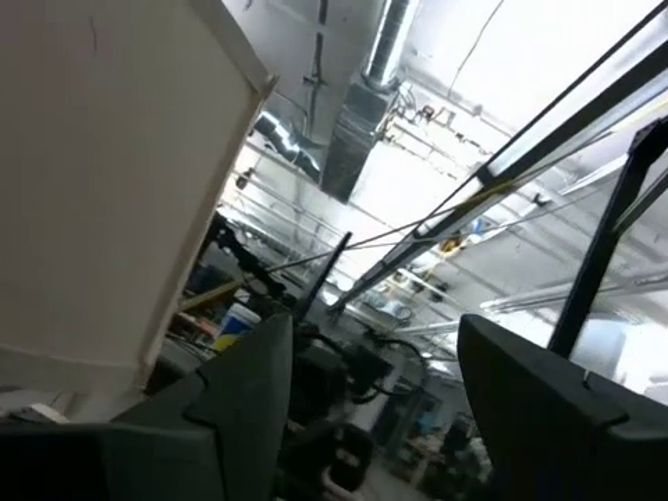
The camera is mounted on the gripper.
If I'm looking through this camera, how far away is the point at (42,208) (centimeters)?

19.6 centimeters.

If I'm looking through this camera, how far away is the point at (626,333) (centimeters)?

314.2 centimeters.

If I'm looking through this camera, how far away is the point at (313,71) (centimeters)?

334.1 centimeters.

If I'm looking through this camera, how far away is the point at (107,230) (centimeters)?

21.9 centimeters.

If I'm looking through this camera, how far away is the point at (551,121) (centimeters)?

180.6 centimeters.

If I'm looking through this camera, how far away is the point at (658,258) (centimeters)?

270.2 centimeters.

